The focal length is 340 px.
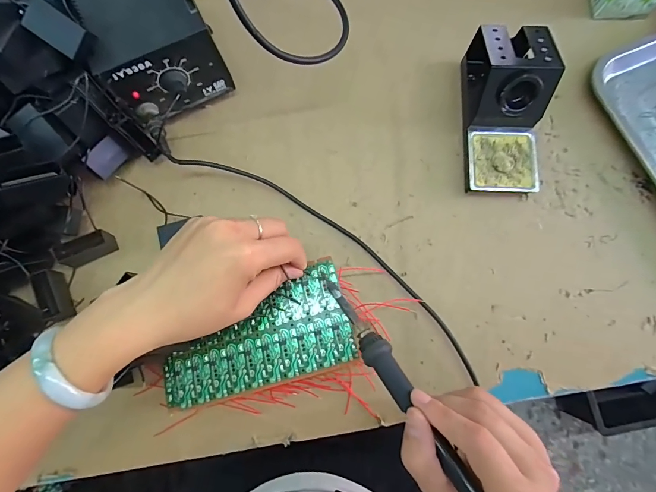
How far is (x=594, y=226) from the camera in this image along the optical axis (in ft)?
1.19

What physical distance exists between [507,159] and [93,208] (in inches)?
17.66

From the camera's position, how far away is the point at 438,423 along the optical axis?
210 millimetres

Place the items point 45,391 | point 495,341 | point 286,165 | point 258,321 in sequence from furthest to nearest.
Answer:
point 286,165 → point 495,341 → point 258,321 → point 45,391

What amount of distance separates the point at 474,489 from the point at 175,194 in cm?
36.8

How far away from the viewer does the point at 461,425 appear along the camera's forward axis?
0.20 meters

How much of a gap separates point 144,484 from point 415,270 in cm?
72.6

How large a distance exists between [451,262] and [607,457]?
1106 millimetres

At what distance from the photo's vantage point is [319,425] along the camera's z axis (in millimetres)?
331

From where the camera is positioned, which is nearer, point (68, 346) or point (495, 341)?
point (68, 346)

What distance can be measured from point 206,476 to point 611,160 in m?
0.86

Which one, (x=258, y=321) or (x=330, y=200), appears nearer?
(x=258, y=321)

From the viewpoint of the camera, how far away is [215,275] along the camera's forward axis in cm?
21.7

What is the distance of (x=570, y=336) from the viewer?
1.111ft

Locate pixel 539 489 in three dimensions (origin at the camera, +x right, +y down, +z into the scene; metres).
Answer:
(0.121, 0.139, 0.197)

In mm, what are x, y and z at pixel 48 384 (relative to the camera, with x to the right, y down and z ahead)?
(-168, 83, 207)

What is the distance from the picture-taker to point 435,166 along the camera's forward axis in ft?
1.26

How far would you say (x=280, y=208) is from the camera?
380mm

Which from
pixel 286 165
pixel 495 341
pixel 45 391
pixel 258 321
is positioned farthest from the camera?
pixel 286 165

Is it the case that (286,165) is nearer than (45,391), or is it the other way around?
(45,391)

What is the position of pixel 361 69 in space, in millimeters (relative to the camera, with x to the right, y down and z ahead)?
(40, -213, 413)

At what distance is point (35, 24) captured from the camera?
11.62 inches

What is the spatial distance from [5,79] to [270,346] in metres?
0.32
